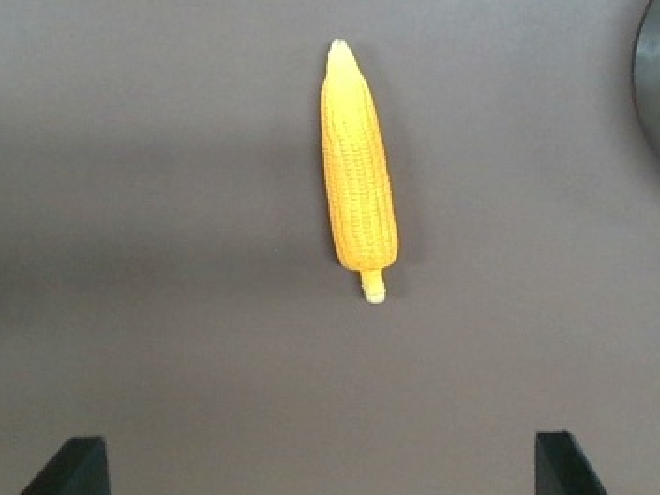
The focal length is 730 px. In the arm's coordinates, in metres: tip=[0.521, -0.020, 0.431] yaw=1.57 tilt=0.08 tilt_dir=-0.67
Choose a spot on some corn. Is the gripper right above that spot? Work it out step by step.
Corn: pixel (357, 186)
Going straight down, the gripper lands at: (378, 165)
Error right in the picture ~ -0.016 m
Error up in the picture ~ -0.015 m
Picture right, in the arm's axes = (cos(yaw), sin(yaw)) = (cos(1.57), sin(1.57)) = (0.001, 1.000)
Picture up, in the arm's axes = (-sin(yaw), cos(yaw)) = (-1.000, 0.001)
Move = error right * picture right + error up * picture up = -0.016 * (0.001, 1.000) + (-0.015) * (-1.000, 0.001) = (0.015, -0.016) m
New position = tip + move = (0.521, -0.020) + (0.015, -0.016) = (0.536, -0.036) m
Distance to move = sqrt(0.015**2 + (-0.016)**2) = 0.022 m
Lined up (within 0.02 m)? 0.022 >= 0.02, so no
